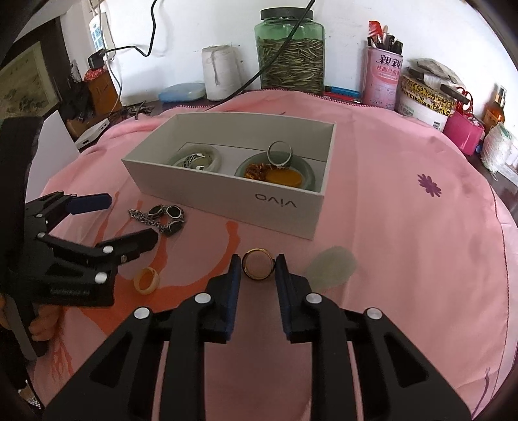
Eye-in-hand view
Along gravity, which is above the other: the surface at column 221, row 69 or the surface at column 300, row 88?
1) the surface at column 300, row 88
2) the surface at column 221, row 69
2
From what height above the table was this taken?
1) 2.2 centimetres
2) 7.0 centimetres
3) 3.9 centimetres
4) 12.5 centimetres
4
